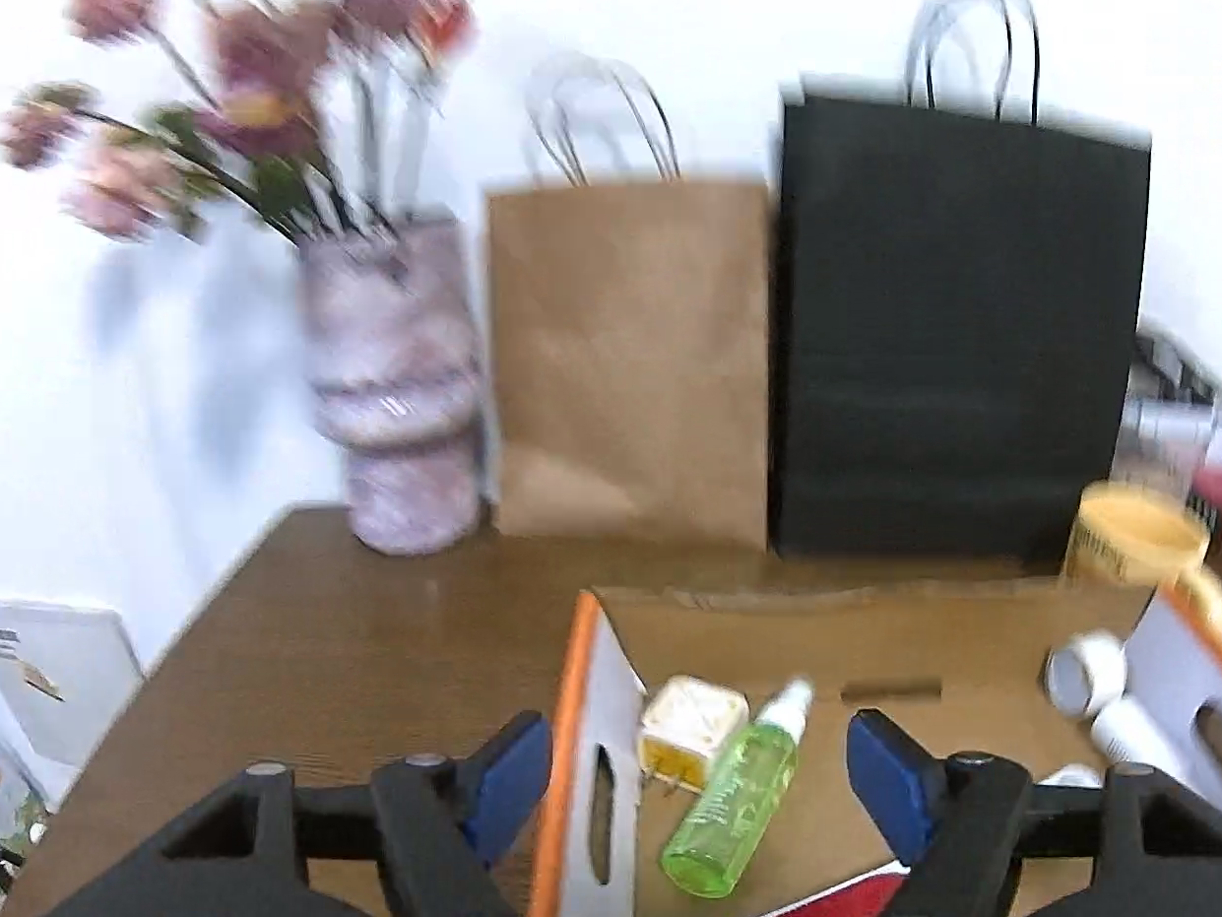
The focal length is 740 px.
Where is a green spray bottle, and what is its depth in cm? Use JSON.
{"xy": [718, 835], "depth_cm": 28.3}
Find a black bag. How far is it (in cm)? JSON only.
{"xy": [959, 262], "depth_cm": 43.4}
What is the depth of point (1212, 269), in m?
0.525
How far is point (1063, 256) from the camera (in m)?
0.426
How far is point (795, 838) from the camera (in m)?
0.314
